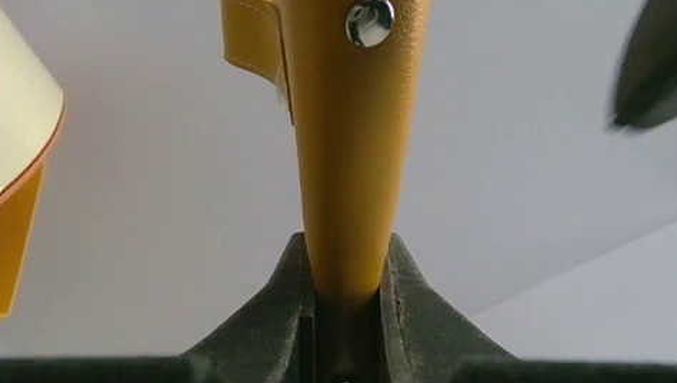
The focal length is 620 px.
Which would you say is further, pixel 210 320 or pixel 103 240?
pixel 210 320

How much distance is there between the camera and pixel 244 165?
2.260 feet

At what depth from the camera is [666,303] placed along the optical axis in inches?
30.56

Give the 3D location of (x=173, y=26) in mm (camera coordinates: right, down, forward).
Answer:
(-162, -163, 611)

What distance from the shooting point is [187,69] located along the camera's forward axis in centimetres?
63.2

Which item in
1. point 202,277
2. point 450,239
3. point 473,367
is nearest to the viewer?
point 473,367

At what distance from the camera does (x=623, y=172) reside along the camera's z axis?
0.810 metres

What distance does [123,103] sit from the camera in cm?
63.2

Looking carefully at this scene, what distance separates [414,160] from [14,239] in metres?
0.418

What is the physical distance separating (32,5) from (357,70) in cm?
59.2

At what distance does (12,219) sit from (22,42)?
0.524 feet

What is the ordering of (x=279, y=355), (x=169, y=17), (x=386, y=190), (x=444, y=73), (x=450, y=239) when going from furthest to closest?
(x=450, y=239) > (x=444, y=73) > (x=169, y=17) > (x=386, y=190) > (x=279, y=355)

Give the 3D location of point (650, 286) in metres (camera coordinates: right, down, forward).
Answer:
(0.411, 0.125, 0.804)

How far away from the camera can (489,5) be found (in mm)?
657

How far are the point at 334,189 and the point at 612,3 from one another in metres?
0.709

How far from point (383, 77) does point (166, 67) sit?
1.907 ft

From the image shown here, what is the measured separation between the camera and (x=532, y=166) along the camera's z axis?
768 millimetres

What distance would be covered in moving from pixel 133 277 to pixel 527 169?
490mm

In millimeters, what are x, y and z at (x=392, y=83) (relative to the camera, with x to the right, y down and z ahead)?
(8, -15, 86)

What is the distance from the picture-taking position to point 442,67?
67.8 centimetres

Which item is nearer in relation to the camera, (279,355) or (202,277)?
(279,355)

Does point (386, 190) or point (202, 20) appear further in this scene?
point (202, 20)

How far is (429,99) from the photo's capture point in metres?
0.691
